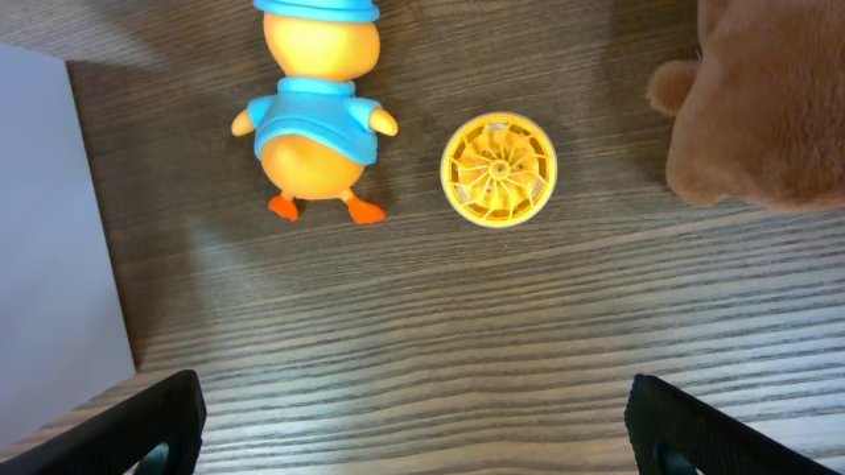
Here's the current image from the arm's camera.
**In the camera's view, which direction should the gripper travel to get farther from the duck, right or left?**
Right.

**If this photo were mirrored horizontally, which would appear on the left, the duck or the brown plush toy?**
The brown plush toy.

**A tight bounding box around the brown plush toy must grow to also include the yellow disc. Which side edge has to be pushed outward, the right or left one?**
Left.

